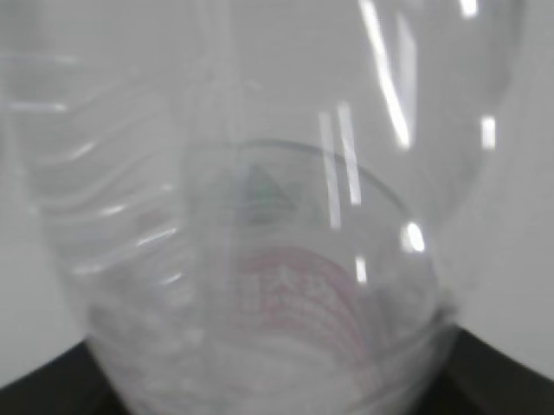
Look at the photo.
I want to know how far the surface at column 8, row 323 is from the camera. 0.409 m
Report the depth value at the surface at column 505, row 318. 0.319 m
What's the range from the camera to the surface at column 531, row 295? 0.318 m
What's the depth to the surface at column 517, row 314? 0.319 m
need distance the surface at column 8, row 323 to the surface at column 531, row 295 0.459 m
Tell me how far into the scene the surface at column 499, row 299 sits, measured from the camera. 0.323 m
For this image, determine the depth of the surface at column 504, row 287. 0.325 m
